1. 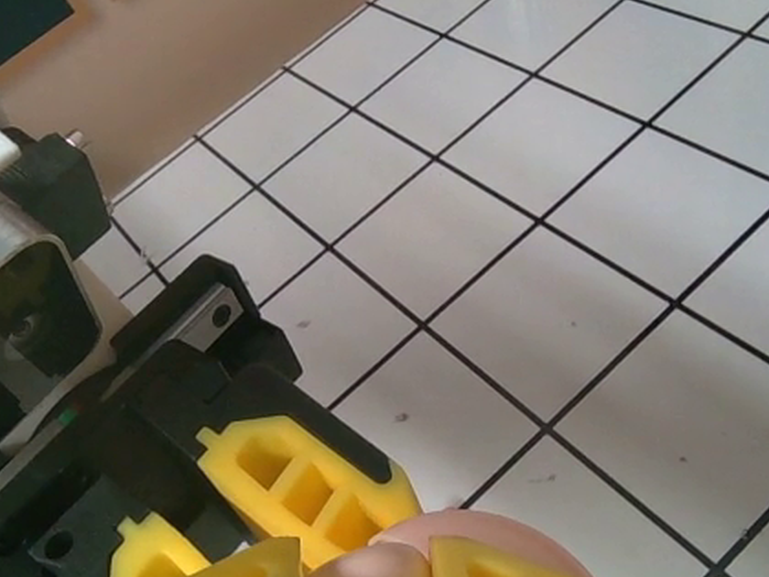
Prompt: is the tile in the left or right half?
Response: Right

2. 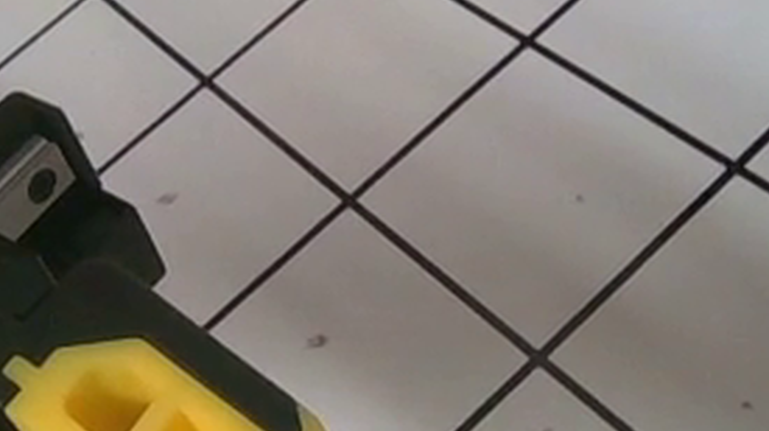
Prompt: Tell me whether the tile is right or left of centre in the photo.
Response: Right

